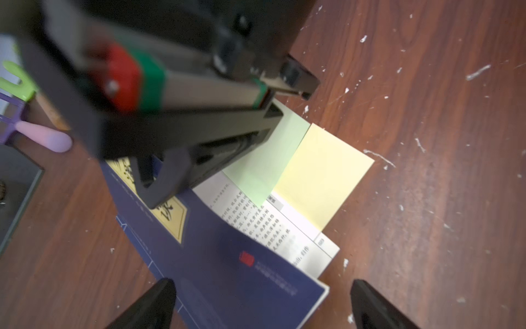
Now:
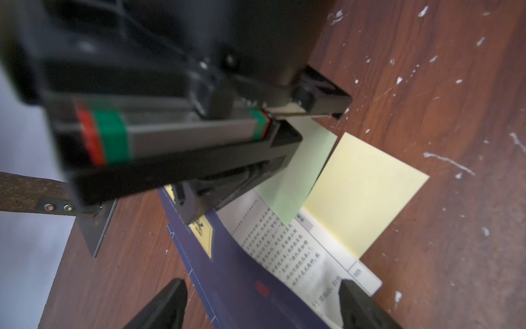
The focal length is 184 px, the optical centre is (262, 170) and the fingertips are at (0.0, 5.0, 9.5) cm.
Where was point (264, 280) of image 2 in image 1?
[249, 249]
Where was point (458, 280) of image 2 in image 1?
[384, 244]
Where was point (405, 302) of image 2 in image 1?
[351, 266]
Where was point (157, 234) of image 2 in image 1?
[97, 230]
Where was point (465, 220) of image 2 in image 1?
[389, 200]
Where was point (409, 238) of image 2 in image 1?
[354, 216]
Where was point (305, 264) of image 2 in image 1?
[277, 240]
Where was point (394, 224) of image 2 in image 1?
[343, 205]
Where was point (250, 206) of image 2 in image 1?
[220, 190]
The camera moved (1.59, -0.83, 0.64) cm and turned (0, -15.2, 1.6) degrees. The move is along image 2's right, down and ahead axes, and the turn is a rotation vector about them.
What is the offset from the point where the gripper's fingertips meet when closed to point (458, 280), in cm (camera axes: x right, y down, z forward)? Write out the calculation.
In image 1: (384, 244)
Lens distortion: small
Without the rotation = (384, 244) rotated by (0, 15.2, -1.6) degrees = (475, 259)
Parallax in y = 259 - 280 = -21 px
Pixels from centre = 259 - 170 = 89 px
Depth = (focal length * move down - pixels from centre * move ahead) / parallax = (184 * (-0.83) - 89 * 0.64) / (-21) = (-152.72 - 56.96) / (-21) = -209.68 / (-21) = 10.0 cm
Right of the camera ~ 10.7 cm
Down from the camera ~ 5.6 cm
From the fingertips = (right, down, depth) - fingertips = (10.7, 5.6, 10.0) - (0.0, 5.0, 9.5) = (10.7, 0.6, 0.5) cm
Would closing now pinch that exact spot? no
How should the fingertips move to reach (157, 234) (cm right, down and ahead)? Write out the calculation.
In image 1: (97, 230)
Lens distortion: small
Without the rotation = (97, 230) rotated by (0, 15.2, -1.6) degrees = (171, 223)
Parallax in x = 171 - 157 = 14 px
Pixels from centre = 171 - 262 = -91 px
Depth = (focal length * move right - pixels from centre * move ahead) / parallax = (184 * 1.59 - (-91) * 0.64) / 14 = (292.56 - (-58.24)) / 14 = 350.8 / 14 = 25.1 cm
Right of the camera ~ -14.4 cm
Down from the camera ~ 8.0 cm
From the fingertips = (right, down, depth) - fingertips = (-14.4, 8.0, 25.1) - (0.0, 5.0, 9.5) = (-14.4, 3.0, 15.6) cm
Would closing now pinch that exact spot? no
